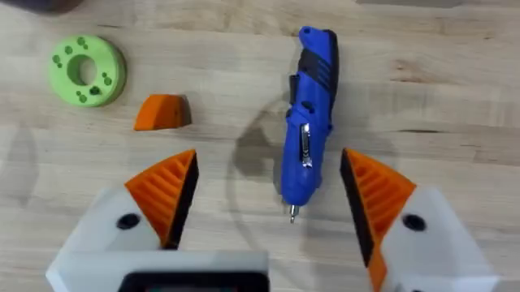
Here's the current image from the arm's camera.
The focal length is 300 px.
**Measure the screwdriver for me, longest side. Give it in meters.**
0.197 meters

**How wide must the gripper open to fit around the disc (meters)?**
0.091 meters

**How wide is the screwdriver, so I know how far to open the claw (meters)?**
0.053 meters

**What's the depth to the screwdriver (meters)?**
0.326 meters

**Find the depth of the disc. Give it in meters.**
0.376 meters

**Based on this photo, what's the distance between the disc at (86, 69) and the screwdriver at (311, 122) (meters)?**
0.290 meters

